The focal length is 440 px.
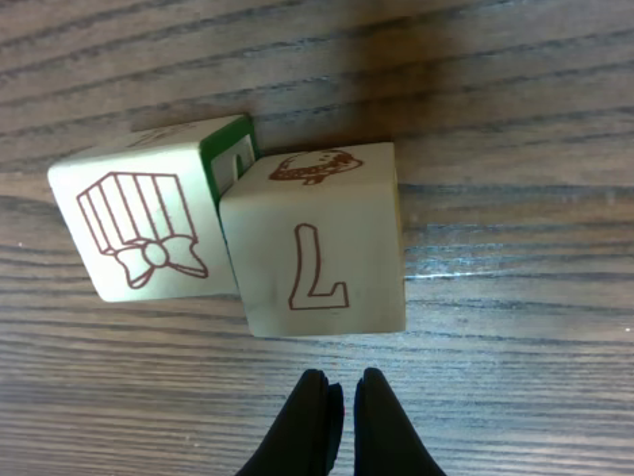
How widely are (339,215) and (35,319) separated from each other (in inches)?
4.52

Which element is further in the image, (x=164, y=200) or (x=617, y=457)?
(x=617, y=457)

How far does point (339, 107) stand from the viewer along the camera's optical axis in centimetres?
9.5

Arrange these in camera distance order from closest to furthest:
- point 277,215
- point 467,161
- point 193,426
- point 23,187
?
point 277,215 < point 467,161 < point 23,187 < point 193,426

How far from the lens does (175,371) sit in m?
0.137

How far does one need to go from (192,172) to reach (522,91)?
66mm

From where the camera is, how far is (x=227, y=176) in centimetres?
8.3

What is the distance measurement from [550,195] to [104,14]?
0.342ft

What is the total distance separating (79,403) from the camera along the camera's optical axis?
151 mm

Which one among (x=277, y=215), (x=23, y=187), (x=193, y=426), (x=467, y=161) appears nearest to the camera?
(x=277, y=215)

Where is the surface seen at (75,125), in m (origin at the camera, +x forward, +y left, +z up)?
(0.106, 0.058, 0.027)

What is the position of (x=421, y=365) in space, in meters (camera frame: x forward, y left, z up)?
(0.121, -0.029, -0.035)

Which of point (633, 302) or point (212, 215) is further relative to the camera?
point (633, 302)

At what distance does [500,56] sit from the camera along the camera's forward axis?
3.35 inches

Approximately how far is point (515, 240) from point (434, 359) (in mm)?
40

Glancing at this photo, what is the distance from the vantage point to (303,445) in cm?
6.5

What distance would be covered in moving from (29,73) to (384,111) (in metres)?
0.082

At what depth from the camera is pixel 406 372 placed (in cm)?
12.3

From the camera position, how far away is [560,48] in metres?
0.083

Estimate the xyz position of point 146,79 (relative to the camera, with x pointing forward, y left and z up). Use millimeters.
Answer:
(99, 38, 35)

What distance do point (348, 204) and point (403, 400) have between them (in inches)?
3.12

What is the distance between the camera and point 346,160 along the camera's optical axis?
87mm

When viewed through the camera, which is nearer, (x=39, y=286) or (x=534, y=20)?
(x=534, y=20)
